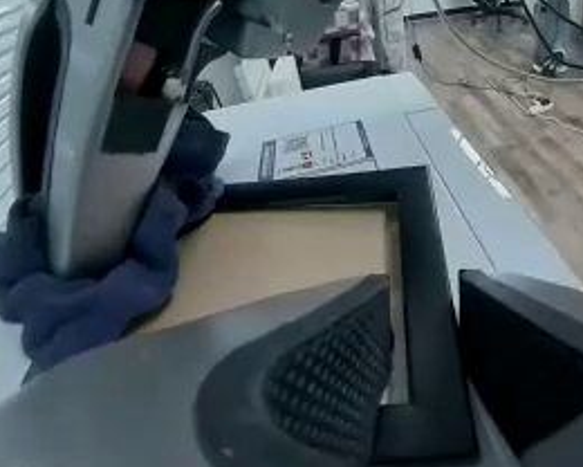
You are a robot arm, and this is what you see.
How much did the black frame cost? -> Can't tell from the photo.
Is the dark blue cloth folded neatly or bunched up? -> Bunched up.
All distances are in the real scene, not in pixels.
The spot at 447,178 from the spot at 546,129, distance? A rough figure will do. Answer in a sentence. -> The distance from the spot at 447,178 to the spot at 546,129 is 1875 mm.
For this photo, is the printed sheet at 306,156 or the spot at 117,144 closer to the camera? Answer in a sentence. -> Of the printed sheet at 306,156 and the spot at 117,144, the shallower in depth is the spot at 117,144.
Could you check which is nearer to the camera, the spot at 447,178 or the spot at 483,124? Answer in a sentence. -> When the spot at 447,178 and the spot at 483,124 are compared by distance to the camera, the closer is the spot at 447,178.
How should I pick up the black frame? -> Hold it gently by its outer edges and avoid pressing on the panel in the middle.
